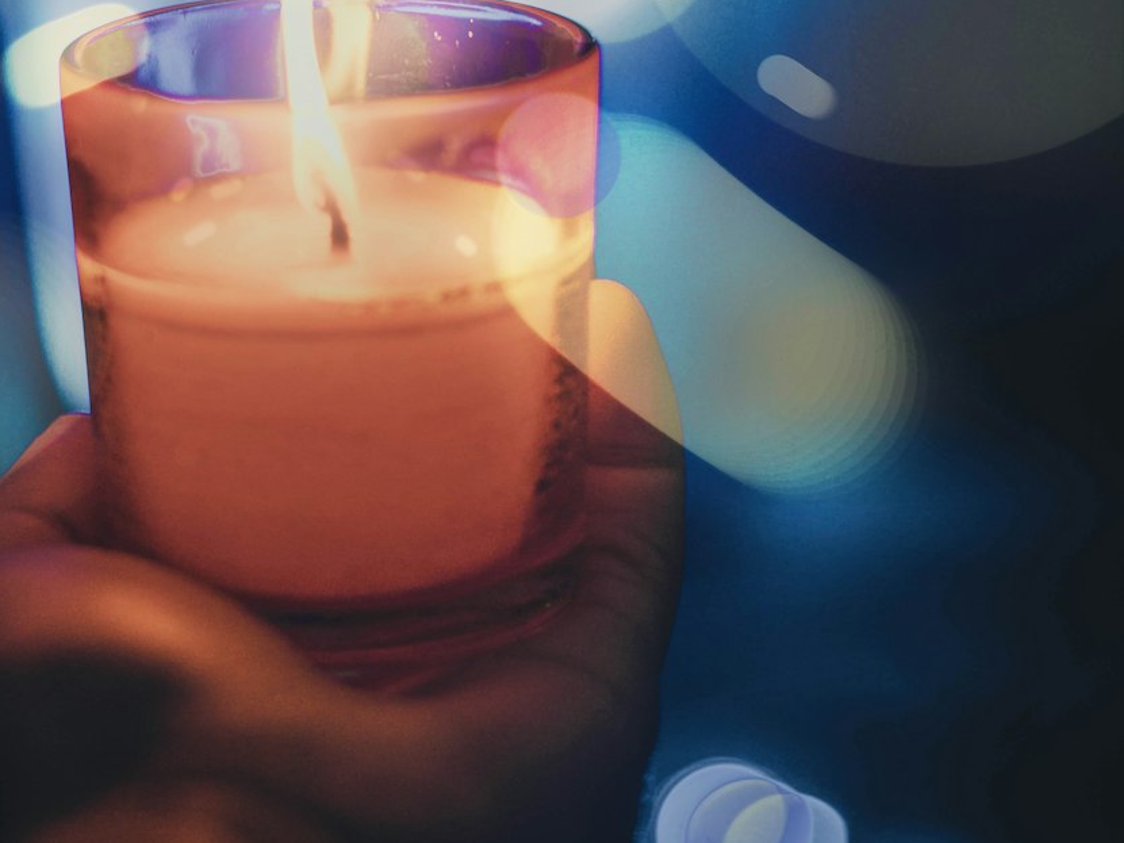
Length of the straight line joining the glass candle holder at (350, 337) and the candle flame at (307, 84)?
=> About 33 mm.
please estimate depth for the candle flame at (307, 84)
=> The camera is 258 mm from the candle flame at (307, 84).
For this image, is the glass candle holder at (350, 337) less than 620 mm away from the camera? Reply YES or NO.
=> YES
